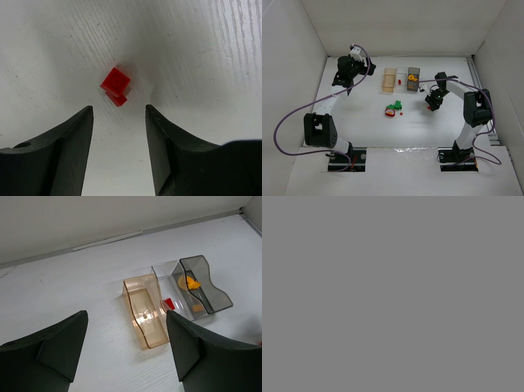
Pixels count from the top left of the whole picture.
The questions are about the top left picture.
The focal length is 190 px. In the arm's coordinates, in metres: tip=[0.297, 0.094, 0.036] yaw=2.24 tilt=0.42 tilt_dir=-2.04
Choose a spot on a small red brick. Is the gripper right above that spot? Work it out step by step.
Small red brick: pixel (115, 83)
Going straight down, the gripper lands at: (120, 105)
Offset right in the picture ≈ -0.003 m
Offset up in the picture ≈ 0.020 m
Picture right, in the arm's axes = (cos(yaw), sin(yaw)) = (cos(2.24), sin(2.24)) = (-0.620, 0.784)
Picture up, in the arm's axes = (-sin(yaw), cos(yaw)) = (-0.784, -0.620)
Move = offset right * picture right + offset up * picture up = -0.003 * (-0.620, 0.784) + 0.020 * (-0.784, -0.620) = (-0.014, -0.015) m
Goal = tip + move = (0.297, 0.094) + (-0.014, -0.015) = (0.283, 0.079) m
Distance to move = sqrt((-0.014)^2 + (-0.015)^2) = 0.021 m
Lined up (within 0.02 m)? 0.021 >= 0.02, so no
